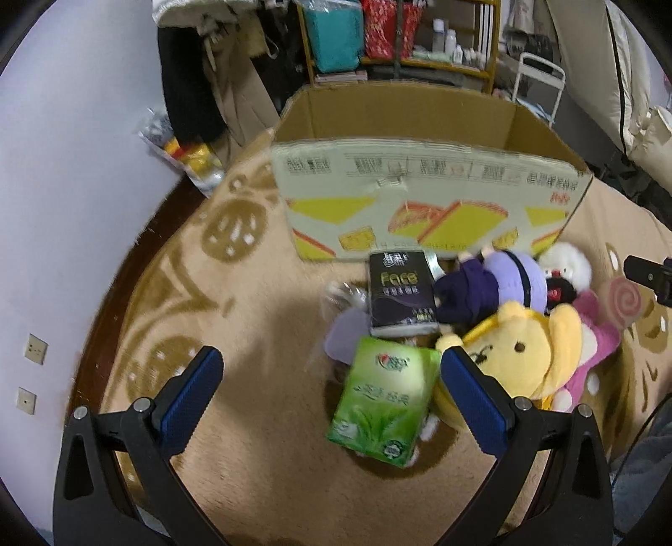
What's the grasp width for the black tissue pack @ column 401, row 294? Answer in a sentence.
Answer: The real-world width of the black tissue pack @ column 401, row 294 is close to 5.0 cm.
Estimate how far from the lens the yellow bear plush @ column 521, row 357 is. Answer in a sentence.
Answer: The scene depth at the yellow bear plush @ column 521, row 357 is 10.8 cm.
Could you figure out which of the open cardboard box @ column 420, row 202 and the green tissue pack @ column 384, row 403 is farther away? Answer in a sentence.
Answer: Of the open cardboard box @ column 420, row 202 and the green tissue pack @ column 384, row 403, the one with the larger depth is the open cardboard box.
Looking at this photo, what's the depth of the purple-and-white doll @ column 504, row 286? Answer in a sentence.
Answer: The z-distance from the camera to the purple-and-white doll @ column 504, row 286 is 16.0 cm.
